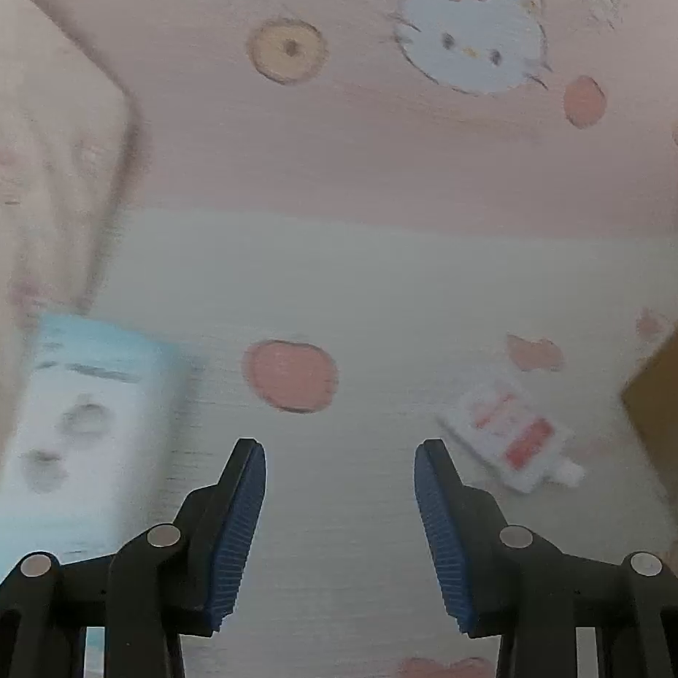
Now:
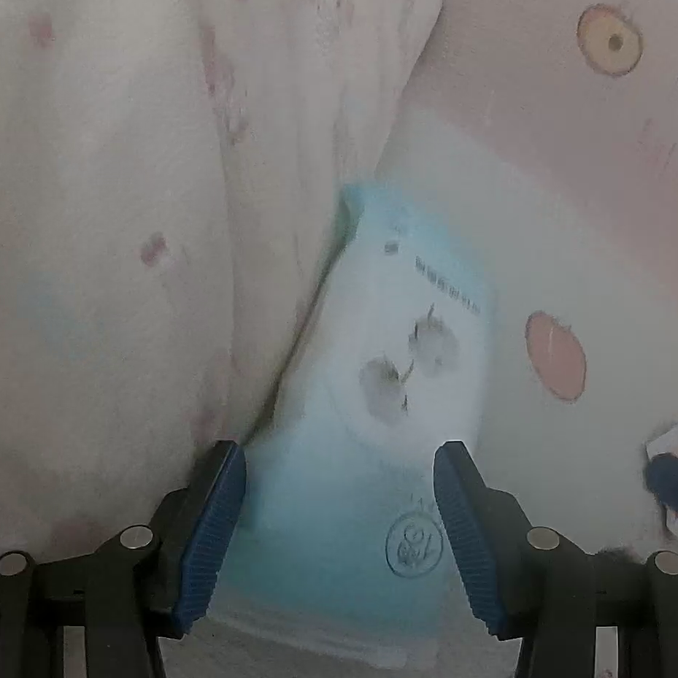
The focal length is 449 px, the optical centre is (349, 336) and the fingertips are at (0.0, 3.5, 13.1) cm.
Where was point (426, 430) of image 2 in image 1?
[84, 484]
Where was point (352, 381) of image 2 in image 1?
[16, 472]
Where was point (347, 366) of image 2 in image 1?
[12, 463]
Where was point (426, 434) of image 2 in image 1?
[85, 492]
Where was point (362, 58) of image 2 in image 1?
[36, 211]
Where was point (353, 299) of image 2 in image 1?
[25, 408]
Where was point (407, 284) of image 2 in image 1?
[62, 383]
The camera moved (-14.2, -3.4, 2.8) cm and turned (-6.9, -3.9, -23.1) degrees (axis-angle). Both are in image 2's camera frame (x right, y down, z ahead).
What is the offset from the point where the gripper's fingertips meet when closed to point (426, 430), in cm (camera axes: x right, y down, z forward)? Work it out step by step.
Match in image 1: (84, 484)
Lens distortion: too large to triangulate
Depth ~ 14.6 cm
Right of the camera = (x - centre x) * depth / focal length = (426 - 349) * 14.6 / 449 = 2.5 cm
Down from the camera = (y - centre y) * depth / focal length = (430 - 336) * 14.6 / 449 = 3.1 cm
Offset = (right, down, depth) - fingertips = (2.5, 3.1, 14.6) - (0.0, 3.5, 13.1) = (2.5, -0.4, 1.5) cm
Between the fingers? no
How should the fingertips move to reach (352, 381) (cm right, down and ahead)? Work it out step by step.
Match in image 1: (16, 472)
Lens distortion: too large to triangulate
Depth ~ 14.0 cm
Right of the camera = (x - centre x) * depth / focal length = (352 - 349) * 14.0 / 449 = 0.1 cm
Down from the camera = (y - centre y) * depth / focal length = (381 - 336) * 14.0 / 449 = 1.4 cm
Offset = (right, down, depth) - fingertips = (0.1, 1.4, 14.0) - (0.0, 3.5, 13.1) = (0.1, -2.1, 0.9) cm
Between the fingers? maybe
